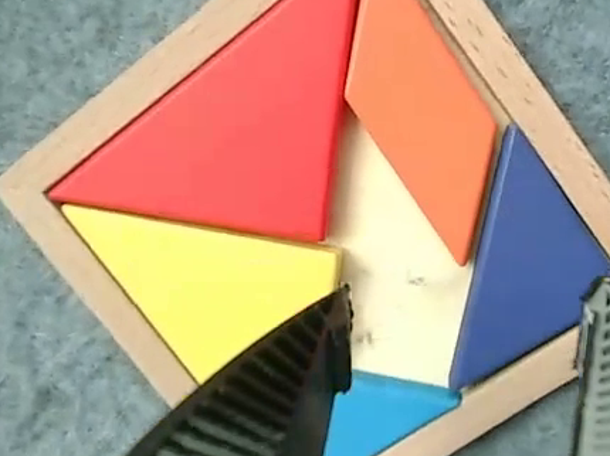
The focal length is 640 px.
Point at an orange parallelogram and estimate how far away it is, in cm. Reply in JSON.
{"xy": [422, 108], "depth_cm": 14.3}
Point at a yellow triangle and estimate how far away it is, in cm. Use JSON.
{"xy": [202, 286], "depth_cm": 15.5}
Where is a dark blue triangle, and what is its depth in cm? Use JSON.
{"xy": [536, 251], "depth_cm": 14.7}
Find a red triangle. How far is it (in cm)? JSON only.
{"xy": [229, 129], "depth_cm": 14.7}
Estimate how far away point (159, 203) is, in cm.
15.2
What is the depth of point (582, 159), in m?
0.142
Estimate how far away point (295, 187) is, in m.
0.148
